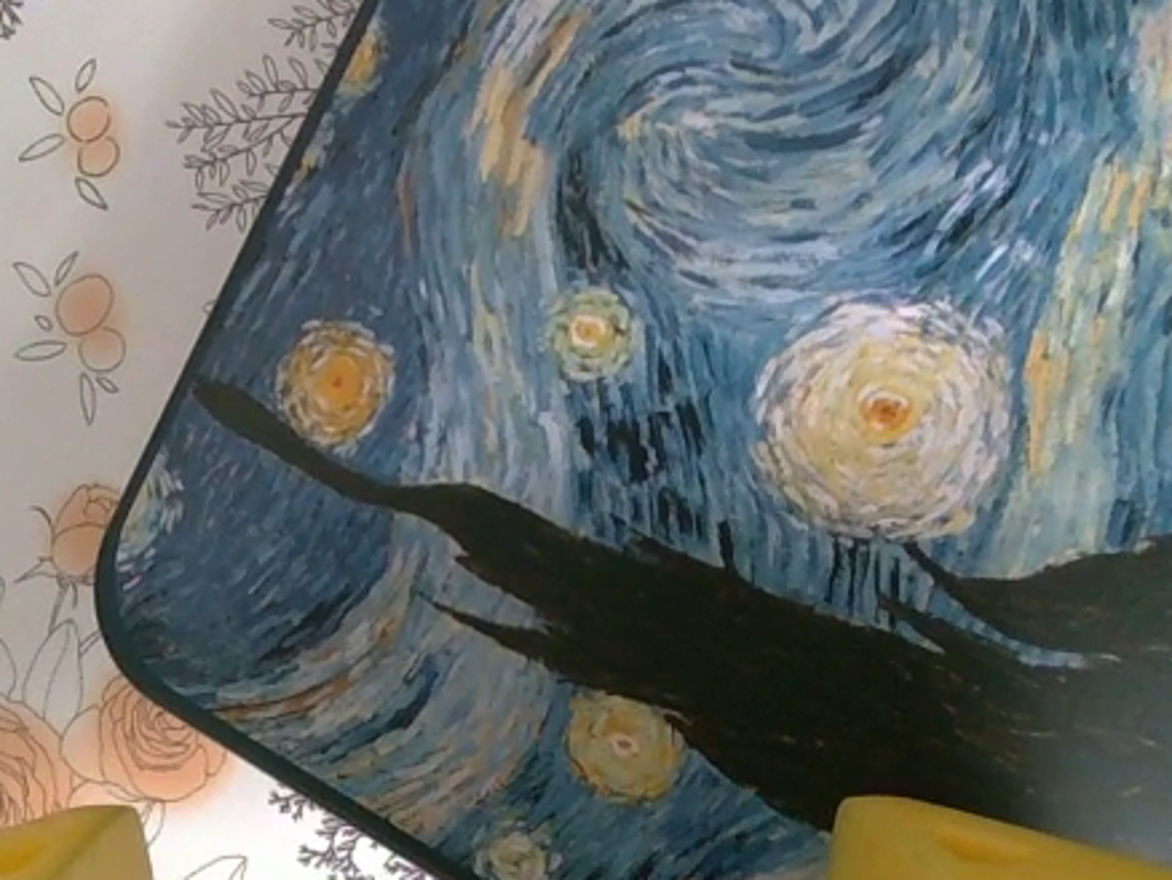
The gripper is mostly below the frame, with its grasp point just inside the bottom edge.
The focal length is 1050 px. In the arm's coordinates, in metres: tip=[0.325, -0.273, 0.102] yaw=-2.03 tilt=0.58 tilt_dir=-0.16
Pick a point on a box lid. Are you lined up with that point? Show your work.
Box lid: pixel (758, 306)
Going straight down, the gripper lands at: (512, 820)
Error right in the picture ≈ 0.025 m
Error up in the picture ≈ 0.050 m
Picture right, in the arm's axes = (cos(yaw), sin(yaw)) = (cos(-2.03), sin(-2.03)) = (-0.443, -0.896)
Picture up, in the arm's axes = (-sin(yaw), cos(yaw)) = (0.896, -0.443)
Move = error right × picture right + error up × picture up = 0.025 × (-0.443, -0.896) + 0.050 × (0.896, -0.443) = (0.034, -0.045) m
New position = tip + move = (0.325, -0.273) + (0.034, -0.045) = (0.359, -0.318) m
Length of the move = √(0.034² + (-0.045)²) = 0.056 m
Lined up (within 0.02 m)? 0.056 ≥ 0.02, so no
